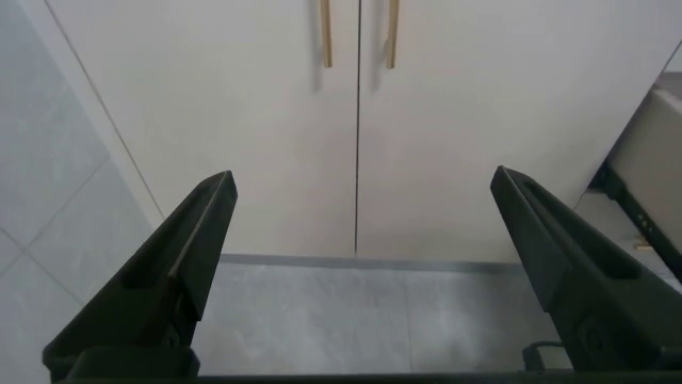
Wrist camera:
Could you estimate how far the grey floor tiles located at (353,319) is from the camera? No need to be exact. Reply in plain English.
=> About 754 millimetres.
Camera distance of the double cabinet doors located at (480,139)? No need to be exact. Reply in plain English.
=> I'd say 520 millimetres.
Of the spot at pixel (390,53) and the spot at pixel (58,297), which one is farther from the camera? Reply in plain English.
=> The spot at pixel (58,297) sits farther back.
Taking depth into account, what's the distance between the double cabinet doors located at (480,139) and the grey floor tiles located at (353,319)? No need to be exact. Reply in plain English.
=> Straight line: 463 millimetres.
Tell me how much more distant the spot at pixel (345,252) is than the spot at pixel (464,206). No need to be exact. Reply in plain English.
=> 105 millimetres behind.
Between the spot at pixel (315,240) and the spot at pixel (437,275), what's closest to the camera? Reply in plain English.
=> The spot at pixel (315,240) is closest.
